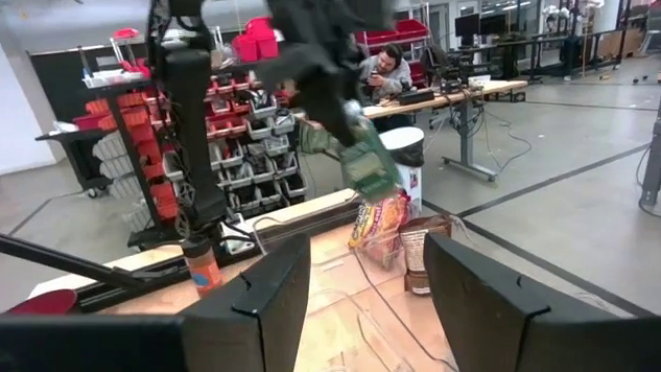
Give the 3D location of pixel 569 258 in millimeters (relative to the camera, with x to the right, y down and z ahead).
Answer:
(1319, 400, 1821)

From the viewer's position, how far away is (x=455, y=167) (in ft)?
10.850

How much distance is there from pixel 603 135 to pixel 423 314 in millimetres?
4086

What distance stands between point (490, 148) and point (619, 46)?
11.606 ft

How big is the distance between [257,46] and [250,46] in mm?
46

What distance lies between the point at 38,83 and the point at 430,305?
5509mm

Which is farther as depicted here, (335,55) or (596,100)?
(596,100)

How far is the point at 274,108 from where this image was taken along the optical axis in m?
2.292

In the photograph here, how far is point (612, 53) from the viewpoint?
16.838ft

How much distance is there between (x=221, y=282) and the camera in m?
0.601

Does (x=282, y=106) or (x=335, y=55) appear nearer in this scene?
(x=335, y=55)

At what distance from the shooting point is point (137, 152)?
2.422 metres

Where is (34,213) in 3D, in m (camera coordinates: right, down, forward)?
(-3.163, 0.296, 3.587)

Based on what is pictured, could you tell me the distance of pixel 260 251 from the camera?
0.695 meters

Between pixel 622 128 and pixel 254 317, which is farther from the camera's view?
pixel 622 128

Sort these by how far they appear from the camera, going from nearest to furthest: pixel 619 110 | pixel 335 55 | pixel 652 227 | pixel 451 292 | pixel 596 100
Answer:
pixel 451 292 → pixel 335 55 → pixel 652 227 → pixel 619 110 → pixel 596 100

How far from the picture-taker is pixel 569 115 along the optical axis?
4.271 m

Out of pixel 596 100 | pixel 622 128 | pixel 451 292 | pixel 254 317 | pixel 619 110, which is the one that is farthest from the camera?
pixel 596 100

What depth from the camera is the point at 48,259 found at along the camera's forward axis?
54.2 centimetres

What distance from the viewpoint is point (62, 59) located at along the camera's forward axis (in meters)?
3.980

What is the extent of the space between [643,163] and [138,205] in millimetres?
4105

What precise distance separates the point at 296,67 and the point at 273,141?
211.7 cm

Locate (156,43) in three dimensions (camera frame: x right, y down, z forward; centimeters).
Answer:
(-23.6, -19.3, 45.5)
